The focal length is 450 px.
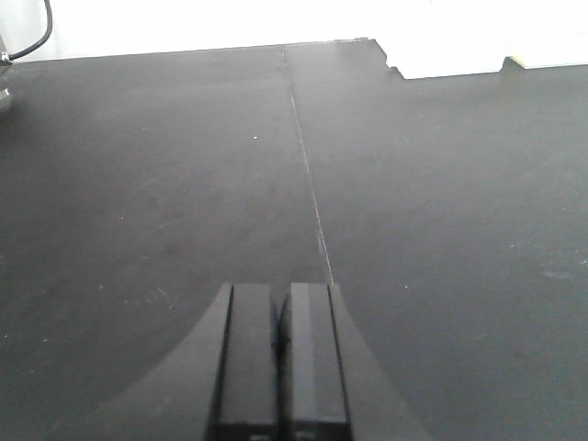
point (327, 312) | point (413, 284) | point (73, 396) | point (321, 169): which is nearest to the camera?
point (327, 312)

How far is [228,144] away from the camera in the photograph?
0.490m

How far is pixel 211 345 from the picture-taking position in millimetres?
86

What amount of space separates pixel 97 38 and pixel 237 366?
0.780 meters

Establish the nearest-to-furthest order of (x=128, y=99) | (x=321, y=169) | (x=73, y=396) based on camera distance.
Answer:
(x=73, y=396), (x=321, y=169), (x=128, y=99)

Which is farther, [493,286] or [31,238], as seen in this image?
[31,238]

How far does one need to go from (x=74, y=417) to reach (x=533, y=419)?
0.230m

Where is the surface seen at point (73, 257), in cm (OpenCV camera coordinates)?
(-15.8, 4.3, 34.3)

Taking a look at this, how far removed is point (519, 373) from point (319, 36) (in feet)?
2.148

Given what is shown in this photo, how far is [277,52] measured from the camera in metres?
0.748

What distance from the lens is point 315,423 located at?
0.069 meters

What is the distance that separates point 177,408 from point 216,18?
0.757 metres

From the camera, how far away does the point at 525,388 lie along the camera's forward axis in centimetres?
23.8

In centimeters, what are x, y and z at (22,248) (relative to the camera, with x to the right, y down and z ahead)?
(-20.3, 3.8, 35.5)

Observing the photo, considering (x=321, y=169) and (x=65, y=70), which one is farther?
(x=65, y=70)

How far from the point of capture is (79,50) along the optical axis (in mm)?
754

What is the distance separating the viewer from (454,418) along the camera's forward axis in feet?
0.738

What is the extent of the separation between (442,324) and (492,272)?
0.063 m

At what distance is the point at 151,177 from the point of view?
17.33 inches

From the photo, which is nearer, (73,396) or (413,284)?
(73,396)

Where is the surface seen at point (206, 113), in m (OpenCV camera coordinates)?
(-0.095, -0.108, 0.562)

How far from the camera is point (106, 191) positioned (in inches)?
16.68

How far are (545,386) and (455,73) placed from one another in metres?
0.461
